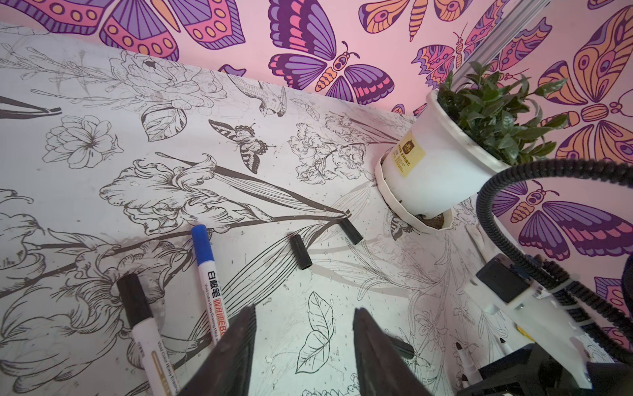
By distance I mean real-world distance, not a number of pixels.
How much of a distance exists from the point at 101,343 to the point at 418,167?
0.382 meters

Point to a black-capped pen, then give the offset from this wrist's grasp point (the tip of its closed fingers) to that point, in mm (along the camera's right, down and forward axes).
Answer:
[144, 329], offset (-108, 36, 58)

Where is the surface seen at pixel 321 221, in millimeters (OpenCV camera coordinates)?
(23, 34, 290)

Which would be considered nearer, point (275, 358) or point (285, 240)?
point (275, 358)

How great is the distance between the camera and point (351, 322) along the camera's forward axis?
231 millimetres

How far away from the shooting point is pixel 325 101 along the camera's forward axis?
0.486 m

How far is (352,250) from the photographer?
286mm

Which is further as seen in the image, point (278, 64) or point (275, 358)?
point (278, 64)

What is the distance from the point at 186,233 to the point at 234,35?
0.310 meters

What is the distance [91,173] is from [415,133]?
15.60 inches

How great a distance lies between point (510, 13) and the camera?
519 millimetres

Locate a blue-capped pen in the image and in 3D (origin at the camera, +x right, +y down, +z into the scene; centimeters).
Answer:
(208, 284), at (-7.6, 6.9, 17.9)

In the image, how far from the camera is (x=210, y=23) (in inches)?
13.17

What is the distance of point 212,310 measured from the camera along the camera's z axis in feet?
0.566

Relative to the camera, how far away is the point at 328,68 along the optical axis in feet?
1.530

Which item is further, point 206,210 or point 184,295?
point 206,210

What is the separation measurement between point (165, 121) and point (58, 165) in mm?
107

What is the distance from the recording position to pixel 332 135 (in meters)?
0.421

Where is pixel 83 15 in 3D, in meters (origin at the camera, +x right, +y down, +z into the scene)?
(-0.277, -0.210, 0.278)
